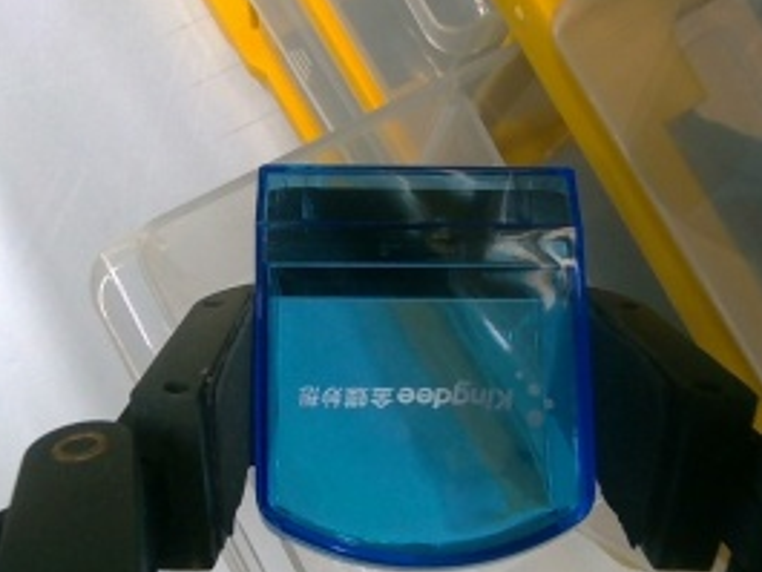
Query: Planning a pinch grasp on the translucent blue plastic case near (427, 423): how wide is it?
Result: about 4.5 cm
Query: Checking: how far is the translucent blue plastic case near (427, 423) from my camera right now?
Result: about 8.2 cm
